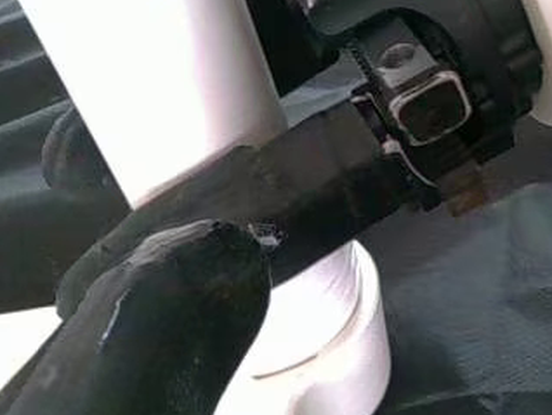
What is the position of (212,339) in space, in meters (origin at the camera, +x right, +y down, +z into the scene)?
(-0.007, 0.016, 0.085)

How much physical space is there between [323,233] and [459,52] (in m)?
0.041

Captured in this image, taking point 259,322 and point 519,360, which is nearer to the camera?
point 259,322

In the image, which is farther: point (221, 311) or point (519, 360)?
point (519, 360)

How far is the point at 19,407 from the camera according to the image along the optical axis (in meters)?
0.066

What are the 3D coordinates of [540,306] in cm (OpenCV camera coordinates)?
(9.8, 3.7, 24.9)

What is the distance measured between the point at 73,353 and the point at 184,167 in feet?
0.260

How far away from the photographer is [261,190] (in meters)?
0.131

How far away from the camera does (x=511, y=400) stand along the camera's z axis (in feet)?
0.733

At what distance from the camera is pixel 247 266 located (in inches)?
3.81

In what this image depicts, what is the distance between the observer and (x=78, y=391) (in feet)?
0.215

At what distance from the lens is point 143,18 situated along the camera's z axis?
0.135 metres

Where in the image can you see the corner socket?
(327, 322)

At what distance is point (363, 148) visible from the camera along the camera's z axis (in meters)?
0.127

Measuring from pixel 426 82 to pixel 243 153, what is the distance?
0.129 ft

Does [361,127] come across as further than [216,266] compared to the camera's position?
Yes

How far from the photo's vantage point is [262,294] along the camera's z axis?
0.334 feet
